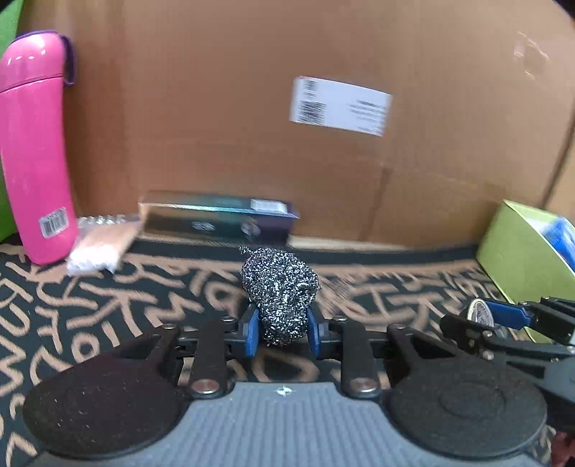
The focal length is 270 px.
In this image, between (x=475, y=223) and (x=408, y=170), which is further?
(x=475, y=223)

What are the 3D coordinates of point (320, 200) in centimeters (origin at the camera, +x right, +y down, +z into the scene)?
(3.4, -4.2, 25.9)

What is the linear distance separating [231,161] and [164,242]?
3.71 inches

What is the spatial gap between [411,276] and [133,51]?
335 millimetres

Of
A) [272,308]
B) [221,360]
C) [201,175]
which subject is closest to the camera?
[221,360]

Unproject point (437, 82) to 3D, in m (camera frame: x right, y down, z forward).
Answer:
(0.142, -0.151, 0.187)

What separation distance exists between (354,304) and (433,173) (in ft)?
0.541

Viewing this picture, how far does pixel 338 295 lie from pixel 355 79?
7.16 inches

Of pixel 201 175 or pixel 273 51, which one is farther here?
pixel 201 175

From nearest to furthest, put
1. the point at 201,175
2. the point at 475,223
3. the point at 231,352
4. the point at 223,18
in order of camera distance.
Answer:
the point at 231,352
the point at 223,18
the point at 201,175
the point at 475,223

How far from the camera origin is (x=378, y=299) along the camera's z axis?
21.3cm

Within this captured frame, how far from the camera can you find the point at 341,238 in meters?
0.288

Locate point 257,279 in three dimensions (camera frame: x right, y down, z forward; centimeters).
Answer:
(-1.5, 2.0, 14.5)

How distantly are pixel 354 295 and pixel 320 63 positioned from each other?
0.636 feet

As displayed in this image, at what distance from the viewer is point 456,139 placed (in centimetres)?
22.3

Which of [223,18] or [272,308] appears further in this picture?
[223,18]

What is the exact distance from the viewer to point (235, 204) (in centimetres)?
24.0

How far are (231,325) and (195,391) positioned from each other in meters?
0.045

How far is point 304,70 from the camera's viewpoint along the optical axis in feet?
0.606

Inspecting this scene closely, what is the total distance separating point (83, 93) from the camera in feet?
0.549

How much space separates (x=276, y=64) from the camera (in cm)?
18.0

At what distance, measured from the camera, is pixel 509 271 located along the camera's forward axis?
0.239 meters

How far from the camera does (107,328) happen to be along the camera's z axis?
0.142m
